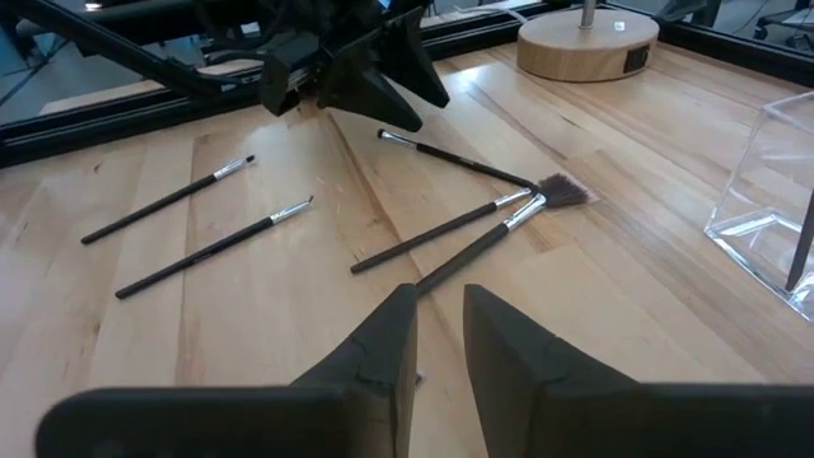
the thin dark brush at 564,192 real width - 2.7 cm
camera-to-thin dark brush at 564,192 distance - 27.9 cm
